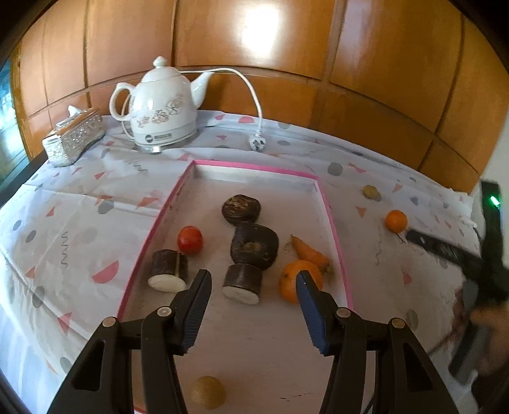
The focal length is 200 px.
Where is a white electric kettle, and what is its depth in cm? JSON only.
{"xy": [165, 104], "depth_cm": 28.2}
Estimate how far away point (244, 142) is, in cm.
38.2
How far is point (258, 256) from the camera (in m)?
0.17
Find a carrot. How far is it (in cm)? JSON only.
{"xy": [304, 252], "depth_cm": 19.5}
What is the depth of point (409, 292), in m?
0.19
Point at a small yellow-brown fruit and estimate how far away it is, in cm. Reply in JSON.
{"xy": [209, 387], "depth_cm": 9.5}
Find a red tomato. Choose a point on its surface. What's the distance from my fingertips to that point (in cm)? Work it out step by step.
Where the fingertips would meet: at (252, 272), depth ≈ 13.1 cm
Red tomato: at (190, 240), depth ≈ 17.6 cm
Forward = object depth − fingertip depth = 17.6 − 13.1 = 4.5 cm
Right of the fingertips ≈ -5.8 cm
Down from the fingertips ≈ -1.7 cm
Distance = √(forward² + right² + down²) = √(4.5² + (-5.8)² + (-1.7)²) = 7.5 cm
